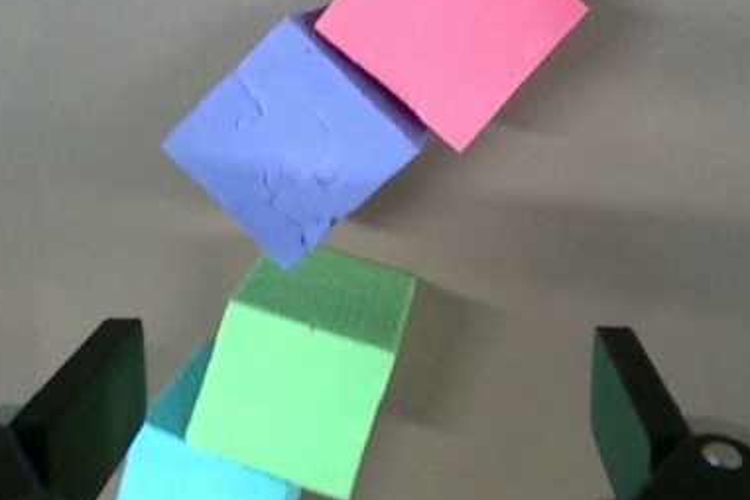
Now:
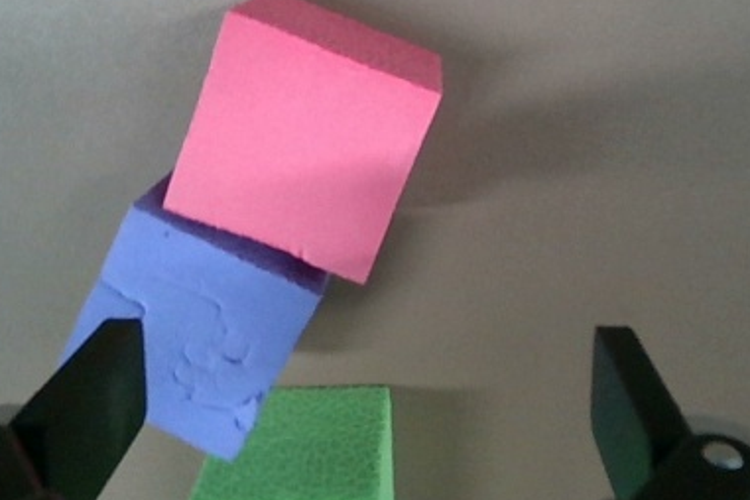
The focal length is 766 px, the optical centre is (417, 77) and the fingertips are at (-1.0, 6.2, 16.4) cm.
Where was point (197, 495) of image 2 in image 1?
[241, 293]
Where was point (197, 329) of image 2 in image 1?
[301, 144]
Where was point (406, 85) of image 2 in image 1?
out of view
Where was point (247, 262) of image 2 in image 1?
[366, 99]
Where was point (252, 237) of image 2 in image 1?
[379, 78]
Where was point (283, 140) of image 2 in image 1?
[439, 3]
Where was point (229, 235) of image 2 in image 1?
[360, 70]
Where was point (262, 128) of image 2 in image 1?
out of view
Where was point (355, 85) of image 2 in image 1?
out of view
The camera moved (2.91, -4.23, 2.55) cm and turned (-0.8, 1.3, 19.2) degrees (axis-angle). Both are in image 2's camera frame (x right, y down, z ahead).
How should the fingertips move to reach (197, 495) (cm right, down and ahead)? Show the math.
Same point in image 1: (241, 293)
Lens distortion: small
With the camera's turn undone = (241, 293) rotated by (0.8, -1.3, -19.2) degrees = (303, 331)
Shift in y = 331 − 495 = -164 px
Pixels from centre = 331 − 77 = 254 px
Depth = (focal length × move down − pixels from centre × move ahead) ÷ shift = (766 × (-4.23) − 254 × 2.55) ÷ (-164) = (-3240.18 − 647.7) ÷ (-164) = -3887.88 ÷ (-164) = 23.7 cm
Right of the camera ≈ -6.9 cm
Down from the camera ≈ 13.1 cm
Offset = (right, down, depth) − fingertips = (-6.9, 13.1, 23.7) − (-1.0, 6.2, 16.4) = (-5.9, 6.9, 7.3) cm
If I closed now, would that point be between the fingertips? no
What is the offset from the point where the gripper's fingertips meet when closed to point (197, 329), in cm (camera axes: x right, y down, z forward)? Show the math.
Same point in image 1: (301, 144)
Lens distortion: small
With the camera's turn undone = (301, 144) rotated by (0.8, -1.3, -19.2) degrees = (310, 171)
Shift in y = 171 − 329 = -158 px
Pixels from centre = 171 − 77 = 94 px
Depth = (focal length × move down − pixels from centre × move ahead) ÷ shift = (766 × (-4.23) − 94 × 2.55) ÷ (-158) = (-3240.18 − 239.7) ÷ (-158) = -3479.88 ÷ (-158) = 22.0 cm
Right of the camera = (x − centre x) × depth ÷ focal length = (197 − 417) × 22.0 ÷ 766 = -6.3 cm
Down from the camera = (y − centre y) × depth ÷ focal length = (329 − 77) × 22.0 ÷ 766 = 7.2 cm
Offset = (right, down, depth) − fingertips = (-6.3, 7.2, 22.0) − (-1.0, 6.2, 16.4) = (-5.3, 1.0, 5.6) cm
If I closed now, would that point be between the fingertips? no
